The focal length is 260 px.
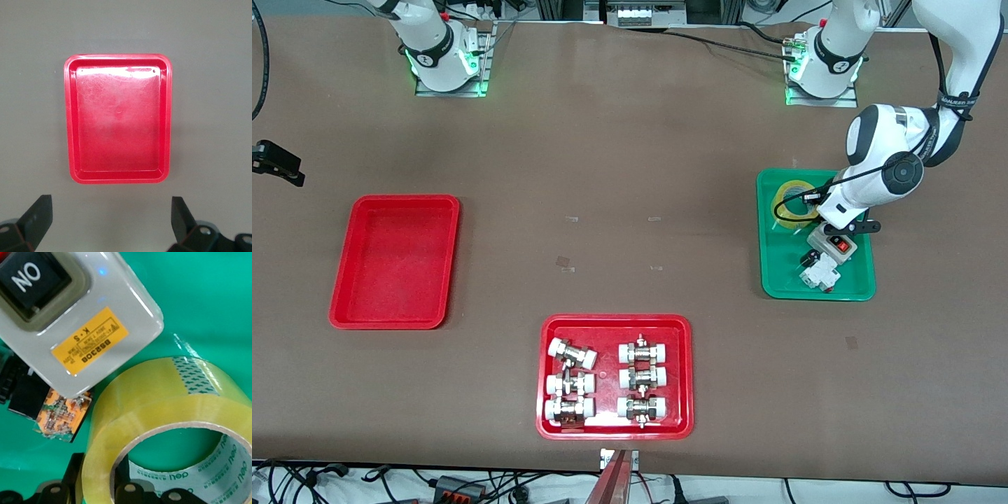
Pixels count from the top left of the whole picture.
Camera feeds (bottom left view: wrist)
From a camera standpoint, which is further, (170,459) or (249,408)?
(170,459)

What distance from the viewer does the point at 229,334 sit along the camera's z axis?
0.511ft

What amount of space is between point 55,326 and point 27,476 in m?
0.146

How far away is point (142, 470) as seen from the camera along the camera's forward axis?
0.640 feet

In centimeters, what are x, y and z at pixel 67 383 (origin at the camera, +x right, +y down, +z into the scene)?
(-2.5, 0.2, 11.0)

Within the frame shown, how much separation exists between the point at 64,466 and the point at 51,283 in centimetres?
14.5

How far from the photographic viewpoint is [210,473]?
0.180 meters

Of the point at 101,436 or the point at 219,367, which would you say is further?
the point at 219,367

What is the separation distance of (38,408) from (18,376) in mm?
20

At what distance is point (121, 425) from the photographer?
0.122 meters

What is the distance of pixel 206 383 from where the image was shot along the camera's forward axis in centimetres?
12.8

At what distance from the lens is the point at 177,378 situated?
0.133 m

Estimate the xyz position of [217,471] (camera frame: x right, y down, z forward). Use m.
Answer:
(0.059, 0.061, 0.176)

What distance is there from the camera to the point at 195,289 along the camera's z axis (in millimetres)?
144

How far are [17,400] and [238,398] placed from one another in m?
0.111

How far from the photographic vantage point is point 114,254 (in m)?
0.092

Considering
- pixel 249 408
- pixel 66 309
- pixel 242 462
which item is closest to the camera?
pixel 66 309

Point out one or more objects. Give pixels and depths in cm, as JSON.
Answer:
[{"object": "tape", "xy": [182, 440], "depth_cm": 18.8}, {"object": "green tray", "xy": [250, 290], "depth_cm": 14.5}, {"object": "circuit board", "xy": [26, 396], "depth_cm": 13.7}]
